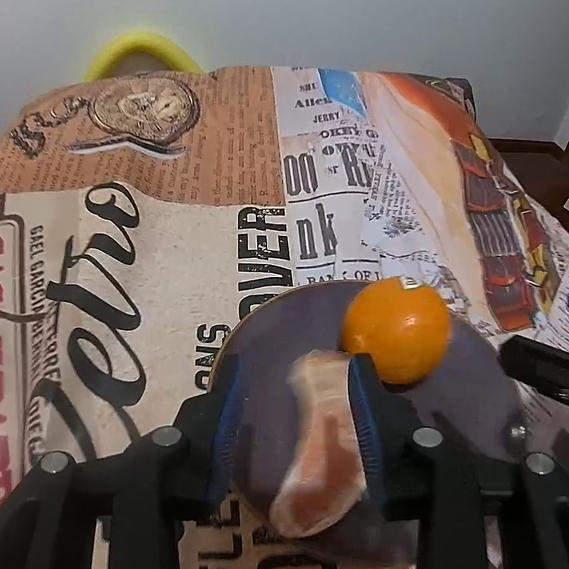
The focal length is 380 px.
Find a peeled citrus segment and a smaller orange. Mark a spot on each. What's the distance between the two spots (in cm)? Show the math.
Peeled citrus segment: at (320, 487), depth ≈ 15.3 cm
Smaller orange: at (396, 319), depth ≈ 21.3 cm
Gap across the image ≈ 8.4 cm
Depth gap = 21.3 − 15.3 = 6.0 cm
Distance = √(gap across the image² + depth gap²) = √(8.4² + 6.0²) = 10.3 cm
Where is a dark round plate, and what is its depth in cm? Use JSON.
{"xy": [469, 389], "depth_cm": 22.4}
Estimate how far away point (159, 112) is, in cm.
38.3
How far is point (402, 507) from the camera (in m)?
0.06
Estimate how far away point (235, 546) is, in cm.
15.4
